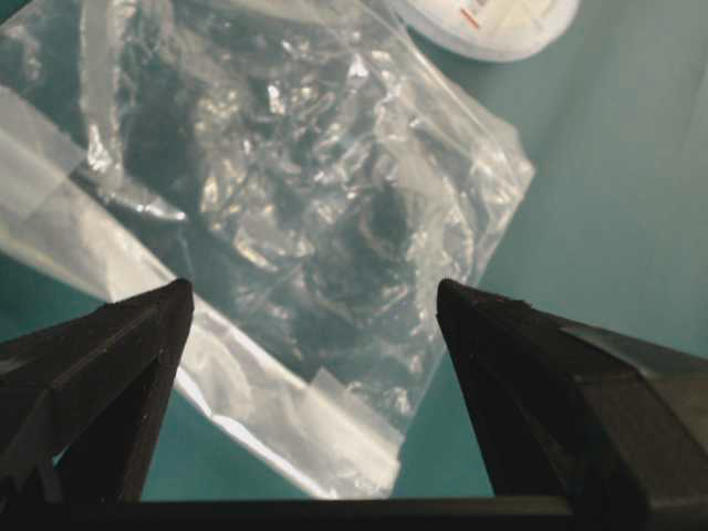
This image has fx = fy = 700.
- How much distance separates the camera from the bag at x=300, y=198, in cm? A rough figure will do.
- 29 cm
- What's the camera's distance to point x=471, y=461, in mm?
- 303 mm
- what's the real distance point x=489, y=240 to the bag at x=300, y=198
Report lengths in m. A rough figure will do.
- 0.10 m
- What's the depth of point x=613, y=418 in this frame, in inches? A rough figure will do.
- 3 in
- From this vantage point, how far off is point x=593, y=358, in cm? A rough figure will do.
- 10 cm
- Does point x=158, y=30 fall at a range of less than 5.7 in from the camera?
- no
